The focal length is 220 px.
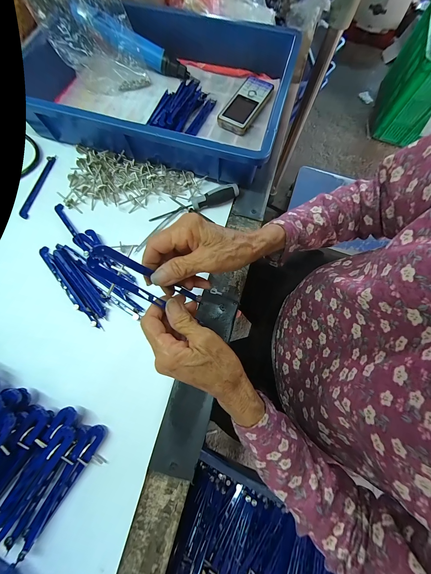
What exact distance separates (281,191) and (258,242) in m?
1.114

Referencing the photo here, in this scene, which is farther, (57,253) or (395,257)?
(57,253)

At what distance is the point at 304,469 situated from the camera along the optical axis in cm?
19.9

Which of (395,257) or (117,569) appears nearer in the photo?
(395,257)

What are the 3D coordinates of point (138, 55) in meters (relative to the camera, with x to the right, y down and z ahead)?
(-0.145, -0.439, 0.415)

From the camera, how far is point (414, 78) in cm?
105.7

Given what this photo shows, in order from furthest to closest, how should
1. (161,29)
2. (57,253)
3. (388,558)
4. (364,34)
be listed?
(364,34) > (161,29) > (57,253) > (388,558)

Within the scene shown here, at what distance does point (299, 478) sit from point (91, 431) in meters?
0.225

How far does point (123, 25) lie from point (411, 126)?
156.2 cm

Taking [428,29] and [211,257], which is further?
[428,29]

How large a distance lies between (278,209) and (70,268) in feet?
3.300

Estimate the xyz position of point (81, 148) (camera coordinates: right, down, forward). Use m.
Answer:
(-0.237, -0.247, 0.388)

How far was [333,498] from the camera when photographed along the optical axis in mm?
189

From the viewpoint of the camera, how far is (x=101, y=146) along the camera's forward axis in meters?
0.387

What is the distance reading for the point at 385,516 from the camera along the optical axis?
0.582 feet

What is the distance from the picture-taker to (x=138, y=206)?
0.359 metres

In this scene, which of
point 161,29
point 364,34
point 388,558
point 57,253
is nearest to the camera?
point 388,558

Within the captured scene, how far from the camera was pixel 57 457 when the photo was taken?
23.3cm

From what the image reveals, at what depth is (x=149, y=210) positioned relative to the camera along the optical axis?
35.9 centimetres

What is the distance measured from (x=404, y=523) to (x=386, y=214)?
285 millimetres

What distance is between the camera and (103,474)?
244 millimetres

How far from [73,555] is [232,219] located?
17.32 inches

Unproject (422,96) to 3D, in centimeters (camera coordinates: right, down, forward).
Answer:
(102.7, -94.6, 108.6)
